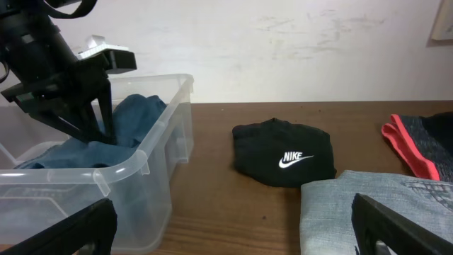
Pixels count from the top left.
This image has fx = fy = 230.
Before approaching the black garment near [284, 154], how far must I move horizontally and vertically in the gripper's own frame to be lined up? right by 90 millimetres / down by 115 millimetres
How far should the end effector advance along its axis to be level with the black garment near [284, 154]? 232 millimetres
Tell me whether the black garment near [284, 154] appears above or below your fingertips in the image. above
